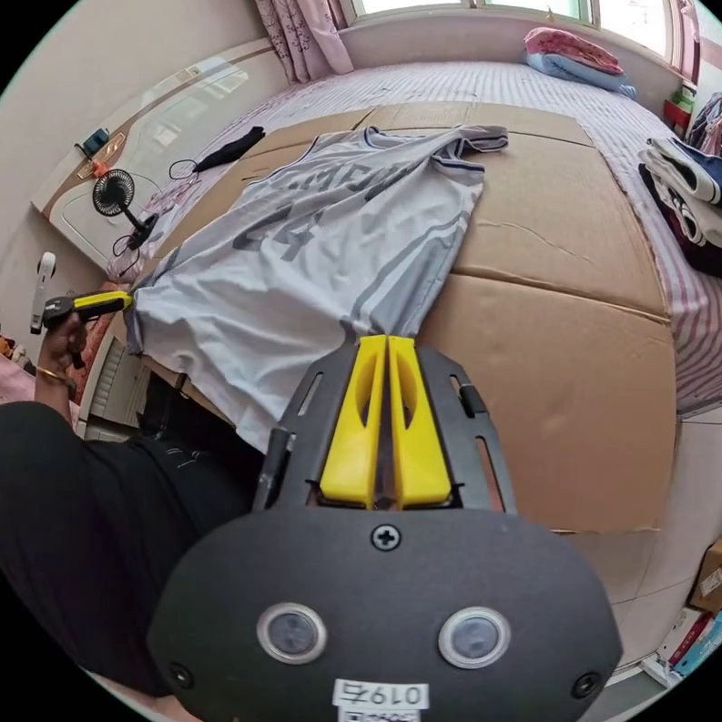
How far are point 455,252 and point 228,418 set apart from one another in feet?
1.33

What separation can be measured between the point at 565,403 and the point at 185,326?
23.82 inches

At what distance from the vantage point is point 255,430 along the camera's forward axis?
31.8 centimetres

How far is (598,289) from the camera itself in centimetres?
24.4

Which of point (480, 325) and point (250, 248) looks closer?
point (480, 325)

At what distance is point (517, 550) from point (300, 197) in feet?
2.07

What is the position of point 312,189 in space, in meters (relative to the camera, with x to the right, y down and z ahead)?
(-0.116, -0.376, 0.490)

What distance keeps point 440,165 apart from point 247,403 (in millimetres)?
543

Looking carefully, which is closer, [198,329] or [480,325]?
[480,325]

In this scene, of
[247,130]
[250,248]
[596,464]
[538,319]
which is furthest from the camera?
[247,130]

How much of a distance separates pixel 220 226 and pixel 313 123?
0.70 meters

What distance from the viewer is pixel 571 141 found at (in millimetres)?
361

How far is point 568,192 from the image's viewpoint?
0.31 metres

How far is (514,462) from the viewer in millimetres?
223

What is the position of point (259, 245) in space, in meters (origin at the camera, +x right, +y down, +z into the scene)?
(-0.209, -0.226, 0.462)

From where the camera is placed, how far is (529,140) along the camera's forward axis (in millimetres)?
395

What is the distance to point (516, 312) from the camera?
0.901 ft

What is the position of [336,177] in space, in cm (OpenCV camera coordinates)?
(-6.5, -41.0, 48.6)

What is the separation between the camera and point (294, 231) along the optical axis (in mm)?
445

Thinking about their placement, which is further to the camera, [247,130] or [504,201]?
[247,130]

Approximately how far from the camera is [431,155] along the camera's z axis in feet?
1.39

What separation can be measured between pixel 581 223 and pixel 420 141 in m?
0.42

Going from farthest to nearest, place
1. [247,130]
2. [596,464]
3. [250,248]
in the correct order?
[247,130], [250,248], [596,464]
